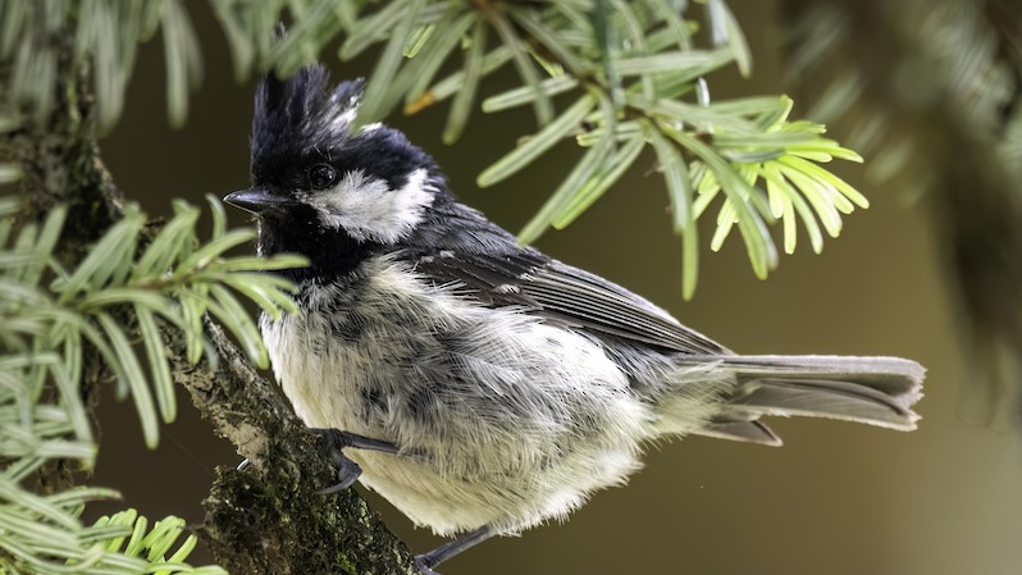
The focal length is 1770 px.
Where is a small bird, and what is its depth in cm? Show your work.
Location: (489, 342)
Endpoints: (231, 201), (907, 428)
Size in pixels = √((907 − 231)² + (428 − 201)²) = 713 px
Physical size ≈ 10.4 cm
Depth = focal length × physical size / size in pixels = 1770 × 10.4 / 713 = 25.8 cm
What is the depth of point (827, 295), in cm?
31.3
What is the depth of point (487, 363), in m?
0.251
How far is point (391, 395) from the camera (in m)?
0.245
